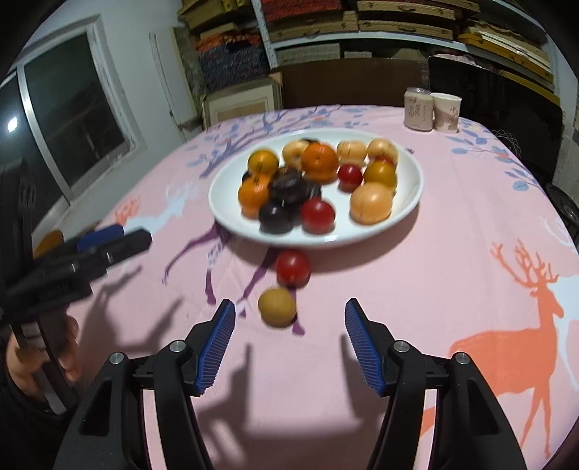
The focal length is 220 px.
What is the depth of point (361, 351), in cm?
8.4
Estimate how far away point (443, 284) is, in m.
0.153
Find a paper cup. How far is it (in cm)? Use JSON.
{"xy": [447, 105], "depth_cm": 29.8}
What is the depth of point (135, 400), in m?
0.051
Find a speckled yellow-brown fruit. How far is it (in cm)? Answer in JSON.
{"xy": [276, 304], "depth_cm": 15.3}
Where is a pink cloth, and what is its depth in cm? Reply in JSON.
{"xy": [290, 400], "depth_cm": 12.3}
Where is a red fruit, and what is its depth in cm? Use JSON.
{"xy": [318, 216], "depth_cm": 19.4}
